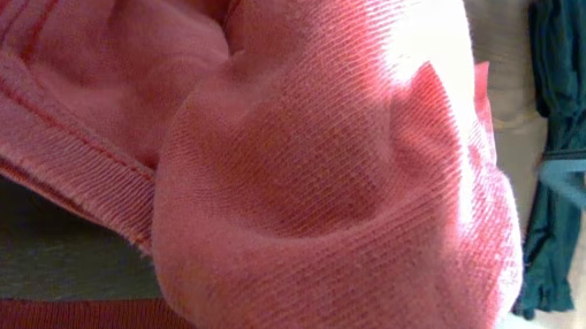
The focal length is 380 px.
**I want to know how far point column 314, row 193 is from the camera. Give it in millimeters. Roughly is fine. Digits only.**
84

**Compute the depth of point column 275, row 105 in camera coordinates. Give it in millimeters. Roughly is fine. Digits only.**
89

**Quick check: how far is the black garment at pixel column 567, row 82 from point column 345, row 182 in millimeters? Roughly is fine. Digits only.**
543

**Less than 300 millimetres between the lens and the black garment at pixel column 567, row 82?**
No

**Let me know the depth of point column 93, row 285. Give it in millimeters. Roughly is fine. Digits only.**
178

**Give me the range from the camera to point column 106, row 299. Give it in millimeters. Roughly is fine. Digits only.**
183

